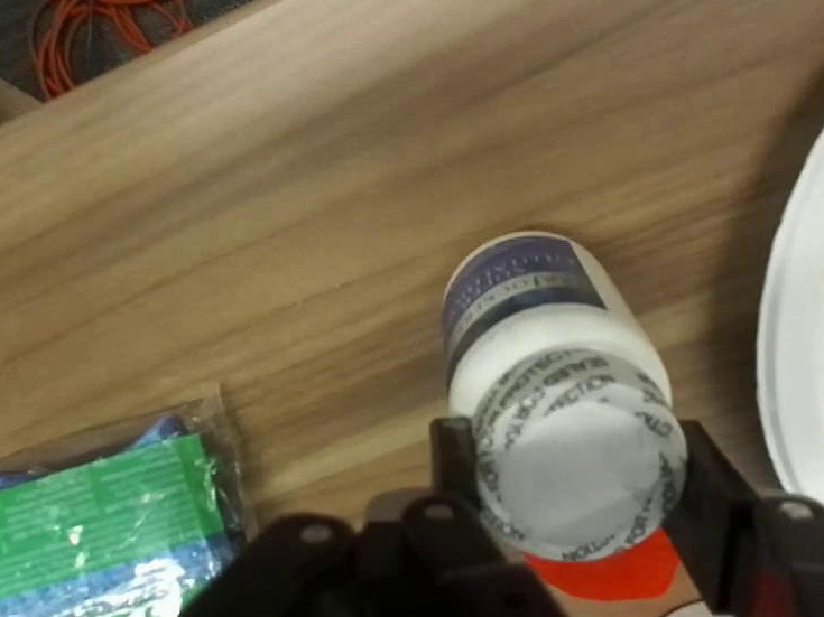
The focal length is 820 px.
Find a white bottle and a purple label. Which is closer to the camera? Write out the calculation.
White bottle: pixel (557, 381), depth ≈ 14.8 cm
Purple label: pixel (522, 274), depth ≈ 18.6 cm
Depths: 14.8 < 18.6
Closer to the camera: white bottle
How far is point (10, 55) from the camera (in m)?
1.23
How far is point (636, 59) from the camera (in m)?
0.21
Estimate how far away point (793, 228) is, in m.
0.21
